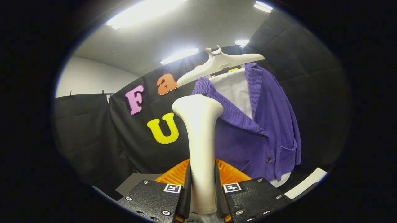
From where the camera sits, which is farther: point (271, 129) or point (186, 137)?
point (186, 137)

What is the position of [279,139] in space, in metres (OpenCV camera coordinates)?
(0.267, 0.095, 0.262)

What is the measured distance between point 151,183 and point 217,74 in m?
0.369

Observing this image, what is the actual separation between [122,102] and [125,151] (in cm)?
62.8

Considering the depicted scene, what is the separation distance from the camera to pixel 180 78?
14.27 inches

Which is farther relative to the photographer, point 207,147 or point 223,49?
point 223,49

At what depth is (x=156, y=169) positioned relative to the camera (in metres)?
0.839

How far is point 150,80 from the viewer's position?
0.905 metres

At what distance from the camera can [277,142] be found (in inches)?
10.43

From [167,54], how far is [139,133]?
2.432 metres

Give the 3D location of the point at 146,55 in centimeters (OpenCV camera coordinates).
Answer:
(-129.6, -161.3, 171.6)

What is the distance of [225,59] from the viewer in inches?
12.52

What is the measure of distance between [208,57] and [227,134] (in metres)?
1.003

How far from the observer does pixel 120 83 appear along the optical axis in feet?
4.645

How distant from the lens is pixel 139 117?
0.871m

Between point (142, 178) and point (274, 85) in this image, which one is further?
point (142, 178)

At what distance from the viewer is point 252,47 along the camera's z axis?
747 mm
